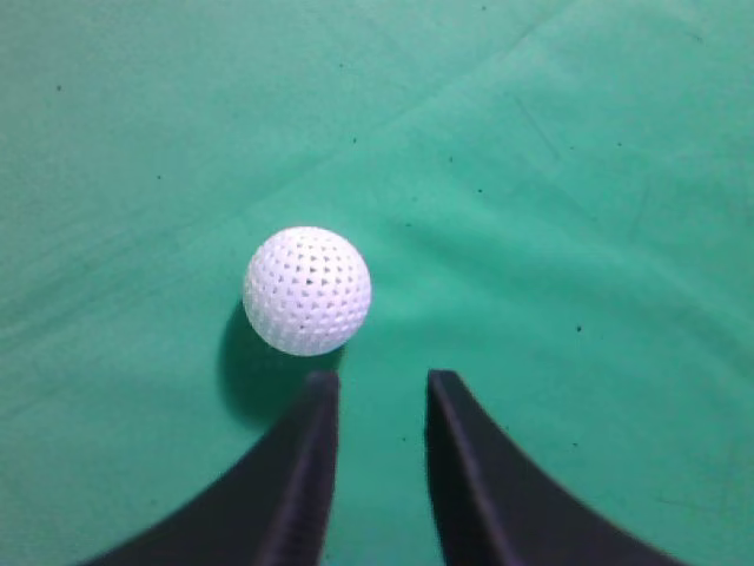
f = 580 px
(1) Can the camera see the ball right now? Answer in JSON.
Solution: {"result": true}
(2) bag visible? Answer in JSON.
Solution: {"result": false}
